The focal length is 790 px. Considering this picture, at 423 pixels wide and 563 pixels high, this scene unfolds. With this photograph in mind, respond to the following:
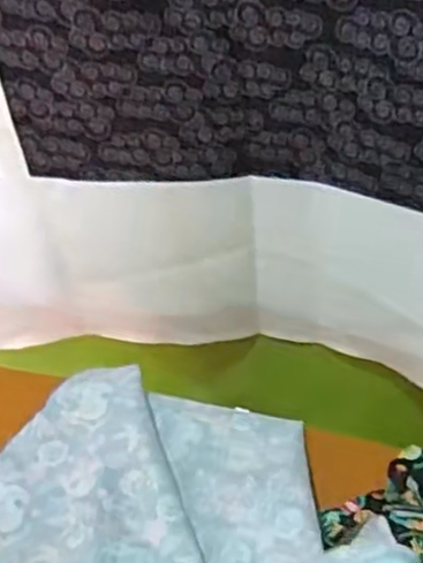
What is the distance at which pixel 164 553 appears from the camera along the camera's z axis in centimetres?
64.2

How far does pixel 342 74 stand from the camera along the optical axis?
2.235 ft

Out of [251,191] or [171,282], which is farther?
[171,282]

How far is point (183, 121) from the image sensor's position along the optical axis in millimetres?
741

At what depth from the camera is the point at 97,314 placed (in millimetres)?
910

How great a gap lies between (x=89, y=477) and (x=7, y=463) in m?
0.084

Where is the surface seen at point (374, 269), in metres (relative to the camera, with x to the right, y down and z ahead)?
(0.165, -0.011, 0.801)

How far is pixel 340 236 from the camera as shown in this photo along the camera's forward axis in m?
0.793

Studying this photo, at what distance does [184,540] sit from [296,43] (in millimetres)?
423

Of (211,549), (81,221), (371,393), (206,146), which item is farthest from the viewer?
(371,393)

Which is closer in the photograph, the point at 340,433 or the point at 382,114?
the point at 382,114

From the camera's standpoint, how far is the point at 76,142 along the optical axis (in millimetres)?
766

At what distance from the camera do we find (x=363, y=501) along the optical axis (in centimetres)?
65.7

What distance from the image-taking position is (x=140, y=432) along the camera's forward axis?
725 millimetres

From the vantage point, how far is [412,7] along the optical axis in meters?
0.618

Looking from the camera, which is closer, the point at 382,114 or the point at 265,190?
the point at 382,114

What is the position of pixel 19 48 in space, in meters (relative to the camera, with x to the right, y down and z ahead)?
(-0.160, -0.192, 0.706)

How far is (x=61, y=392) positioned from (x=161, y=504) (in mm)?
176

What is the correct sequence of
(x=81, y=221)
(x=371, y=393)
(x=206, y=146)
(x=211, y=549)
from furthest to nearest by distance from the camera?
(x=371, y=393), (x=81, y=221), (x=206, y=146), (x=211, y=549)

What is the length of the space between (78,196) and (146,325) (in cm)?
17.0

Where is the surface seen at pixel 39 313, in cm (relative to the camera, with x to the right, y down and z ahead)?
(-19.9, 3.9, 94.0)

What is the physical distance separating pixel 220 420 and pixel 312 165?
255 mm

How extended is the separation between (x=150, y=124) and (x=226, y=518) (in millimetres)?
359
